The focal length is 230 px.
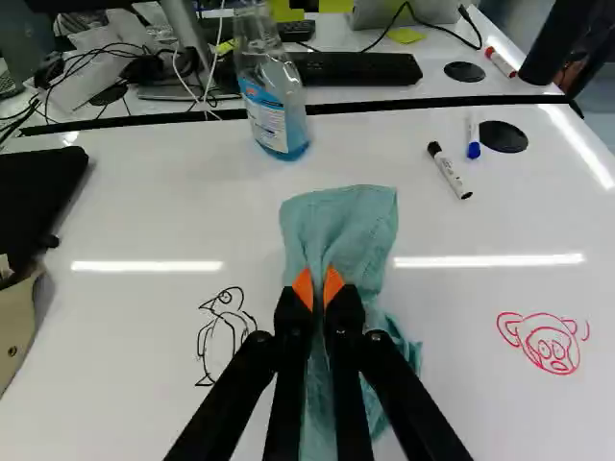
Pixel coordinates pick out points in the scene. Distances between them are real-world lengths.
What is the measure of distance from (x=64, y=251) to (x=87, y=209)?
0.07m

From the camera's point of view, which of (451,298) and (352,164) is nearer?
(451,298)

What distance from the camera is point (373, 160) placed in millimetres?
392

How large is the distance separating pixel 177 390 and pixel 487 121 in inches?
25.11

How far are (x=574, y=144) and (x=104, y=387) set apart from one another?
2.567ft

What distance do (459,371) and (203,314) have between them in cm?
29.3

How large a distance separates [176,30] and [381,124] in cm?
41.4

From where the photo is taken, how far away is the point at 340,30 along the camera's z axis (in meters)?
0.64

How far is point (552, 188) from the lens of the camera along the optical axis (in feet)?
1.14

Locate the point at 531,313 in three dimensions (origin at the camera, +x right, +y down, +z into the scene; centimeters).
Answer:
(25.1, 8.6, 26.1)

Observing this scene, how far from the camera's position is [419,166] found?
381mm

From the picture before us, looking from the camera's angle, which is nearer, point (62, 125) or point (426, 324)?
point (426, 324)

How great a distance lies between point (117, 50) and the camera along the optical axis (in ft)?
1.70

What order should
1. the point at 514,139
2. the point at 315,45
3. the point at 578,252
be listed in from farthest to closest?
1. the point at 315,45
2. the point at 514,139
3. the point at 578,252

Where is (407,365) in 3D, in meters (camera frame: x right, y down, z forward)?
(0.043, 0.059, 0.107)

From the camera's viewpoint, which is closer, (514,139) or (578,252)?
(578,252)

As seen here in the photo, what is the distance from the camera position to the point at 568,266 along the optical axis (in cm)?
28.6

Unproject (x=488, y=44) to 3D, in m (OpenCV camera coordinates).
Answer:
(0.448, -0.505, 0.573)

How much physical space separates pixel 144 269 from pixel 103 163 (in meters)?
0.26

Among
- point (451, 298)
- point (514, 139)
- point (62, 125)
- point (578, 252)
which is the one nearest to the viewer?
point (451, 298)

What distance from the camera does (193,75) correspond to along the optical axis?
47.7cm

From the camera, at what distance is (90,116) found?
1.580ft

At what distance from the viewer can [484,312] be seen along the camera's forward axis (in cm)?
26.4
